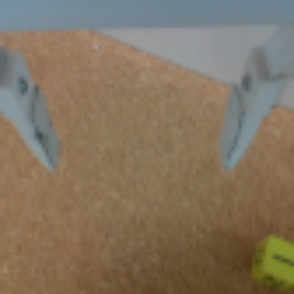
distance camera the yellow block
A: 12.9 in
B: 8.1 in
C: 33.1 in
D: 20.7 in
A: 12.9 in

